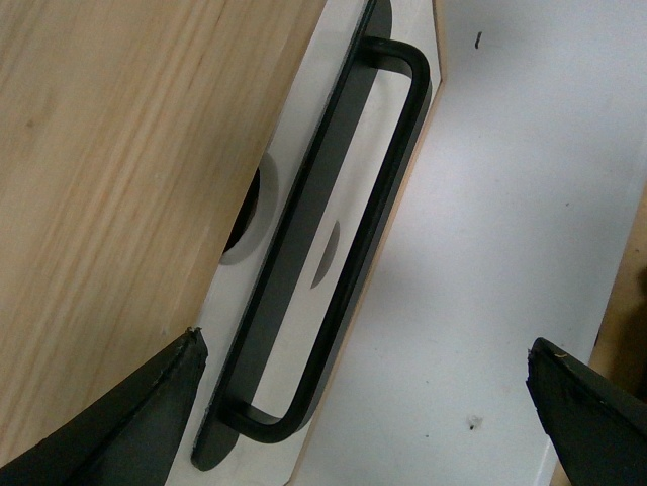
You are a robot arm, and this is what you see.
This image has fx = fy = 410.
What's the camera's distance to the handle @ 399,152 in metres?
It's roughly 0.157 meters from the lens.
